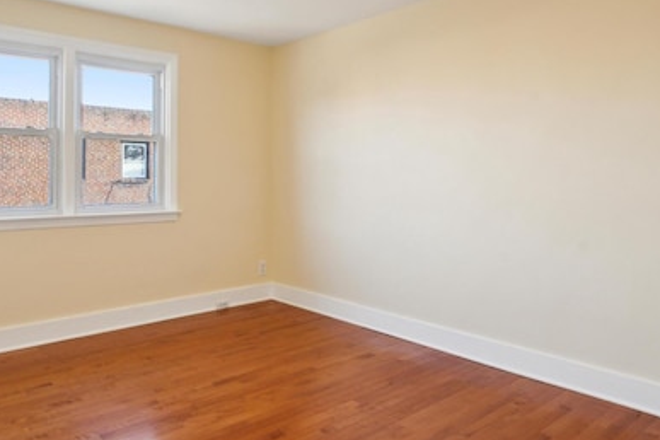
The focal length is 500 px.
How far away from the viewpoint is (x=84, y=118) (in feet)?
12.3

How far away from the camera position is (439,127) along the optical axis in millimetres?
3654

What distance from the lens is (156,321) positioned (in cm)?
417

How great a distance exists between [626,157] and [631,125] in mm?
176

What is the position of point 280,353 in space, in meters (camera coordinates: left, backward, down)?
(0.36, -3.53, 0.93)

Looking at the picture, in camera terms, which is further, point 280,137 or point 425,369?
point 280,137

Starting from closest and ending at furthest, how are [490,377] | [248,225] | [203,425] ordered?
1. [203,425]
2. [490,377]
3. [248,225]

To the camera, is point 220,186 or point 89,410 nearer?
point 89,410

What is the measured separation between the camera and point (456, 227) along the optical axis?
11.8 ft

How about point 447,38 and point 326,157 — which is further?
point 326,157

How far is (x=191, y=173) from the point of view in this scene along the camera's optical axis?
4.39 meters

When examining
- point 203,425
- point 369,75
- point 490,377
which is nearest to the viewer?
point 203,425

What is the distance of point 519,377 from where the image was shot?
10.7 ft

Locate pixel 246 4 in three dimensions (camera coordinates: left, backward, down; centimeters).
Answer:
(63, -359, -162)

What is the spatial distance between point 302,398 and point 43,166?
2560 mm

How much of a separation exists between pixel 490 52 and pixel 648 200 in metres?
1.32

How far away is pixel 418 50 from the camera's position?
3.72 meters

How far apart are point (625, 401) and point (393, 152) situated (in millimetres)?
2154

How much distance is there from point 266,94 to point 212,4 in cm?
139

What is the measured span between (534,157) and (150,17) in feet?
10.1

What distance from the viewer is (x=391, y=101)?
3.93 metres

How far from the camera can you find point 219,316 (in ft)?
14.4

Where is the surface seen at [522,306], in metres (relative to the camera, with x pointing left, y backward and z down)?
(-1.21, -3.31, 0.54)
